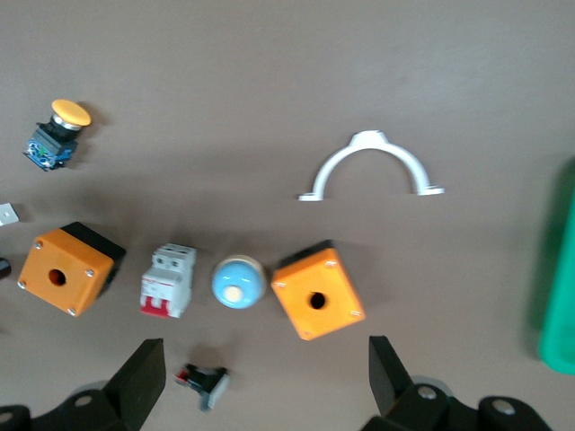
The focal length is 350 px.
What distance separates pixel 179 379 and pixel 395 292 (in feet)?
1.006

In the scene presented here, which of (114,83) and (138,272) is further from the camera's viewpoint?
(138,272)

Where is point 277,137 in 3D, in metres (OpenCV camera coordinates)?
(-0.014, -0.089, 0.392)

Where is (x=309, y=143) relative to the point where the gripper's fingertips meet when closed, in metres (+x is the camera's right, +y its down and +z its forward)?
(0.033, -0.142, 0.227)

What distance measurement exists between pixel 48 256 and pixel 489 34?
52.4cm

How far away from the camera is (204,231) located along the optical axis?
429mm

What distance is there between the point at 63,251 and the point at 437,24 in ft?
1.526

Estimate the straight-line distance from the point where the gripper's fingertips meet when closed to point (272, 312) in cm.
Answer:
29.6

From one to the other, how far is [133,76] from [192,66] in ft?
0.229

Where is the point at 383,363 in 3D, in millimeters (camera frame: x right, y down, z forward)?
(34, 53, 125)

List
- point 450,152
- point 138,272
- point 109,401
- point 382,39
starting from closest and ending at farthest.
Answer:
point 109,401, point 382,39, point 450,152, point 138,272

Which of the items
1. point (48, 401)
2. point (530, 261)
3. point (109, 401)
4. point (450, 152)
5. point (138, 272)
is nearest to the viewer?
point (109, 401)

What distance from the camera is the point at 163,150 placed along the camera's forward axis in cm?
40.6

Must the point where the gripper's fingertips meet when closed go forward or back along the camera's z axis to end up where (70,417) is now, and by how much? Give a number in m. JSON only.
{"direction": "back", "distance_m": 0.068}

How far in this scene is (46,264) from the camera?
0.387 metres

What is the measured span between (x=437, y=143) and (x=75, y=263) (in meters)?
0.421

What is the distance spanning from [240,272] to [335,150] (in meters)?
0.178

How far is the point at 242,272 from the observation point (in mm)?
407

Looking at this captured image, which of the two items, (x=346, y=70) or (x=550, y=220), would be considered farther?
(x=550, y=220)

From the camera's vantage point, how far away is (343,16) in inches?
13.91

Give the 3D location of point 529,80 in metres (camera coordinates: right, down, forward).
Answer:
(0.247, -0.141, 0.355)

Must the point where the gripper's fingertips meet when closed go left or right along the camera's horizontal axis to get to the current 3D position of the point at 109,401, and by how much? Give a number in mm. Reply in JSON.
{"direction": "left", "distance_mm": 44}

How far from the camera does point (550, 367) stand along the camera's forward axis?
40.9 cm

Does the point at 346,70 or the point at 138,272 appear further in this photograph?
the point at 138,272

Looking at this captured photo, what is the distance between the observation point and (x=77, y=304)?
1.299 feet

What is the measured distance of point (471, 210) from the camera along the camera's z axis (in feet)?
1.298

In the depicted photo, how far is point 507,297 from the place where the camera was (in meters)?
0.420
